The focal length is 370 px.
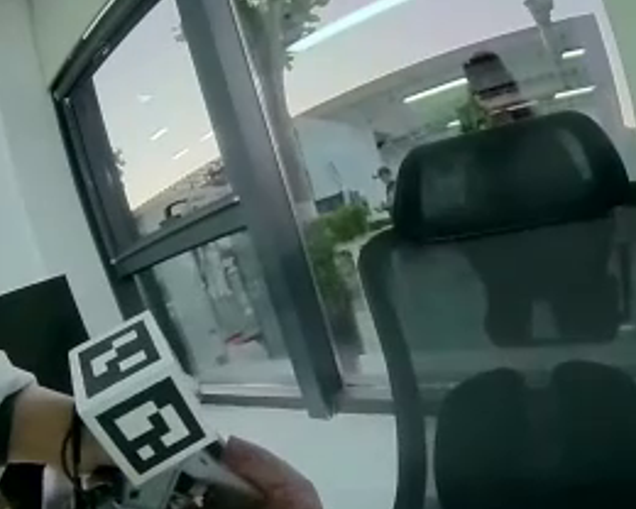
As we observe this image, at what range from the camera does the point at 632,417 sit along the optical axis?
373 millimetres

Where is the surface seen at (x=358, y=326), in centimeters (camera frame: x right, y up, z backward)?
(12.0, -21.0, -107.5)

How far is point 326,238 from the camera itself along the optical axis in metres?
1.060

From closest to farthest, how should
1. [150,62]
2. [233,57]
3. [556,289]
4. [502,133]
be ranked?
1. [556,289]
2. [502,133]
3. [233,57]
4. [150,62]

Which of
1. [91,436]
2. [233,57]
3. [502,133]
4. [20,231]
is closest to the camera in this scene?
[91,436]

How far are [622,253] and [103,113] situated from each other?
5.551ft

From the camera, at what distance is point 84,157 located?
149.5cm

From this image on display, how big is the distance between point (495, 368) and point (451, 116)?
1.852ft

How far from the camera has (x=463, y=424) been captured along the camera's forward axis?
484 mm

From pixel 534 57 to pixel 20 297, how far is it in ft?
4.180

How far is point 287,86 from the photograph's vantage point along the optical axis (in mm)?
1005

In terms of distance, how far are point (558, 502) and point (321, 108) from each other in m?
0.981

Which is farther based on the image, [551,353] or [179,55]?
[179,55]

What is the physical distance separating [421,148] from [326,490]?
75.1 cm

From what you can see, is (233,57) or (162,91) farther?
(162,91)

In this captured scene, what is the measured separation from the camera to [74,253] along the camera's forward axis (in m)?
1.450

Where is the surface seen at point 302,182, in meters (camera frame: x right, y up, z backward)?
(-0.044, 0.202, -1.056)

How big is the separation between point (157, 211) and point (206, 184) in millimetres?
305

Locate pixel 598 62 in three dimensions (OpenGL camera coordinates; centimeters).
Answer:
(49.9, 38.3, -58.0)

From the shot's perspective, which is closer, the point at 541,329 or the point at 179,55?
the point at 541,329

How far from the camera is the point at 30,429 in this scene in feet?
0.666

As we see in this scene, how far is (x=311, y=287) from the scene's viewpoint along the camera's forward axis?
42.81 inches

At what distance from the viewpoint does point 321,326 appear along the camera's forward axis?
1.092 m
